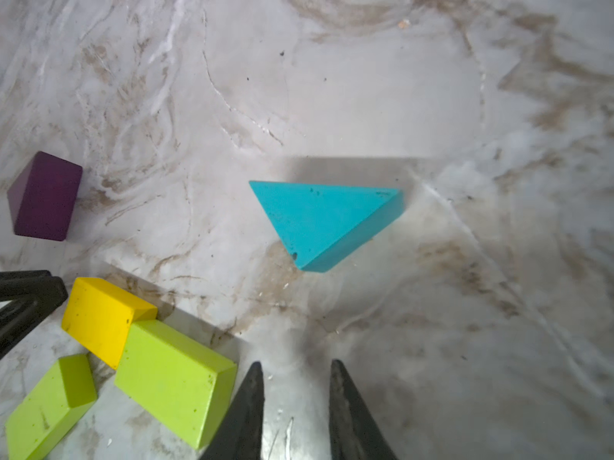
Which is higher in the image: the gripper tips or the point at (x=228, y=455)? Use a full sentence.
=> The gripper tips are higher in the image.
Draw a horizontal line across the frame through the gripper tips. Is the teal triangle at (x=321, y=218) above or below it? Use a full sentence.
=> In the frame, the teal triangle at (x=321, y=218) is above the gripper tips.
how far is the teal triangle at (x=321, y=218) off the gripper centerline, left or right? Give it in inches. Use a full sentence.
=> Compared with the fingertips, the teal triangle at (x=321, y=218) sits off to the side by 0.3 in to the right.
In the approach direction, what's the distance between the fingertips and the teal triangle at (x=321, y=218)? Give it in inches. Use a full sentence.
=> The gripper's remaining advance to be level with the teal triangle at (x=321, y=218) is 0.7 in.
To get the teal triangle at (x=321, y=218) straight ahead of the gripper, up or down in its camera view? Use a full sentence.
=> From the wrist cam's viewpoint, getting the tool on the teal triangle at (x=321, y=218) means going up.
